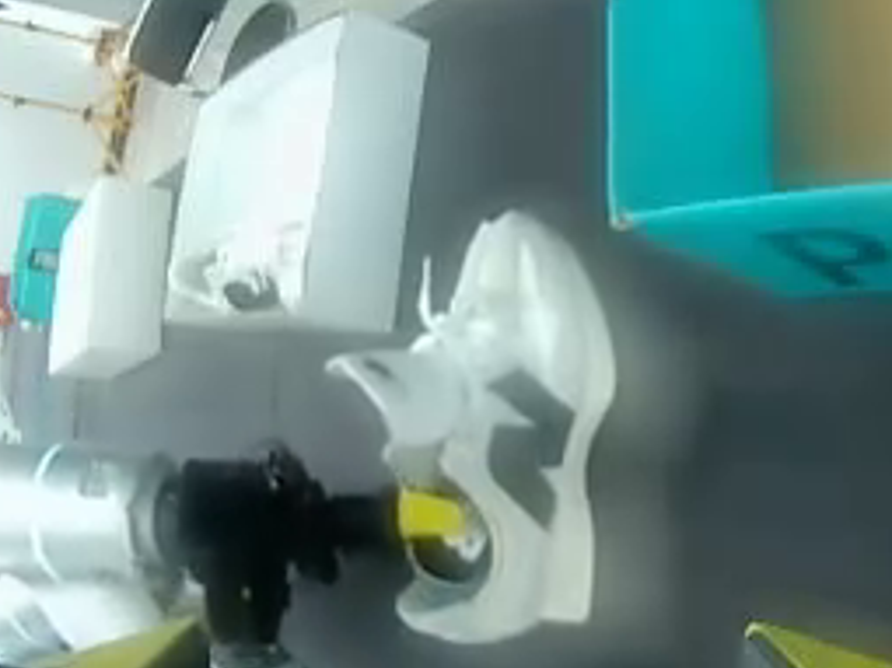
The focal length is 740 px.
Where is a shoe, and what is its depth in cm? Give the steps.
Position in the image: (494, 403)
Edges: (453, 293), (546, 620)
Apparent span = √((546 − 453)² + (620 − 293)²) = 340 px
Actual span ≈ 22.5 cm
Depth = focal length × actual span / apparent span = 740 × 22.5 / 340 = 49.0 cm
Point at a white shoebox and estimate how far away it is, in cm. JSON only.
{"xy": [285, 187], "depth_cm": 71.3}
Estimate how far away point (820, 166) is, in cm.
37.3
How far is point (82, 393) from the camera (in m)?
1.669
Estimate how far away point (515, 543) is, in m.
0.441
